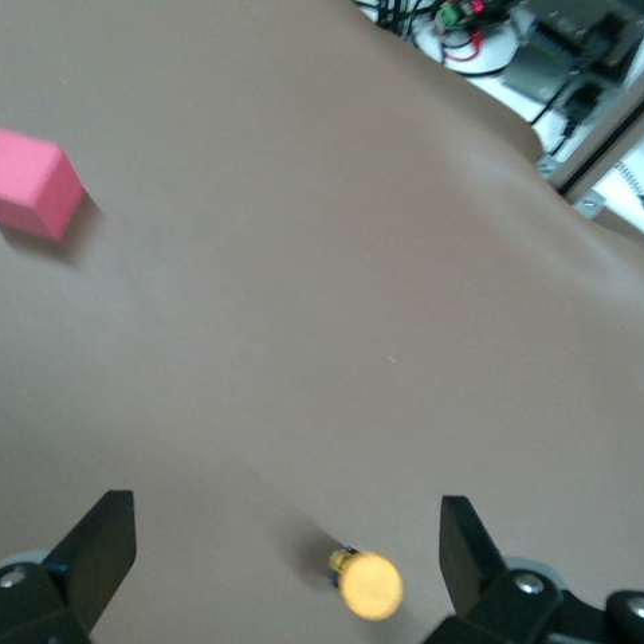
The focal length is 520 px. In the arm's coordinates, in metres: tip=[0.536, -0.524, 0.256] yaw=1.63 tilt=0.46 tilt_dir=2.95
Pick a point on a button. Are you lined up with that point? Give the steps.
Button: at (368, 585)
Where the gripper would land: (270, 522)
Error right in the image ≈ 0.059 m
Error up in the image ≈ -0.039 m
Image right, in the arm's axes = (cos(yaw), sin(yaw)) = (cos(1.63), sin(1.63)) = (-0.059, 0.998)
Image up, in the arm's axes = (-sin(yaw), cos(yaw)) = (-0.998, -0.059)
Move = error right × image right + error up × image up = 0.059 × (-0.059, 0.998) + (-0.039) × (-0.998, -0.059) = (0.035, 0.061) m
Goal = tip + move = (0.536, -0.524) + (0.035, 0.061) = (0.571, -0.463) m
Length of the move = √(0.035² + 0.061²) = 0.070 m
Lined up (within 0.02 m)? 0.070 ≥ 0.02, so no
